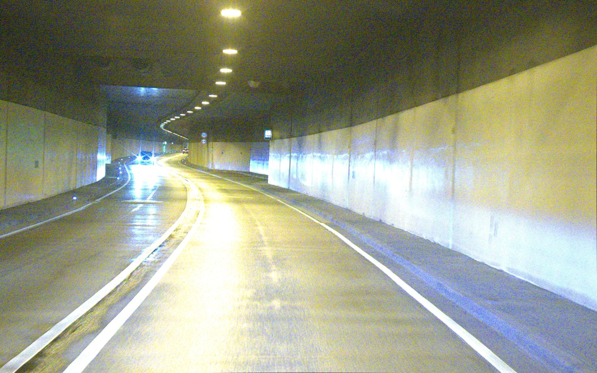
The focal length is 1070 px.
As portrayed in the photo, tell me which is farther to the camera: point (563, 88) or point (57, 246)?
point (57, 246)

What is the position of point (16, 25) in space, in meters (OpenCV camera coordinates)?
(-7.11, -3.97, 27.10)

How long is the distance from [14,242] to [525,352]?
526 inches

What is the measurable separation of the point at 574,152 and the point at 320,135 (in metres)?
33.9

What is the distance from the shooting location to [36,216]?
2557 centimetres

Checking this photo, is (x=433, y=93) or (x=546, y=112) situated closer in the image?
(x=546, y=112)

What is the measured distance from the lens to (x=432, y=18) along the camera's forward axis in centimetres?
2142

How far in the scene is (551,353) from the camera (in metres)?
8.35

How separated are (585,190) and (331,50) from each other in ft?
71.6

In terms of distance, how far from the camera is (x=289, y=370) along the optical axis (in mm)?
7885

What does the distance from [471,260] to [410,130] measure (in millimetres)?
8941

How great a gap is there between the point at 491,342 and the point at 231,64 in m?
28.8

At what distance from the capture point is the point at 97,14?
2509 centimetres

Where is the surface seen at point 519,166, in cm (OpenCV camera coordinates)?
(297, -21, 1419)

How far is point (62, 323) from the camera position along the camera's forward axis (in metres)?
10.2

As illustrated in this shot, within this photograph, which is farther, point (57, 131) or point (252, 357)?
point (57, 131)

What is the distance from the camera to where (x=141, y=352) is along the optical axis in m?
8.71

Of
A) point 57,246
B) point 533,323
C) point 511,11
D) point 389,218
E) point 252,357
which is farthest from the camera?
point 389,218

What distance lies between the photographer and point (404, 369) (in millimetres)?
7908

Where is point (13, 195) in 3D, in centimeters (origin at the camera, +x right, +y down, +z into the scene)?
(-719, 31, 2710)

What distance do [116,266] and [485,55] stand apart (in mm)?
6478

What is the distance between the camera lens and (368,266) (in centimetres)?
1567

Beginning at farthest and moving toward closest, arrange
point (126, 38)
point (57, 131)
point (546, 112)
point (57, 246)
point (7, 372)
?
point (57, 131)
point (126, 38)
point (57, 246)
point (546, 112)
point (7, 372)
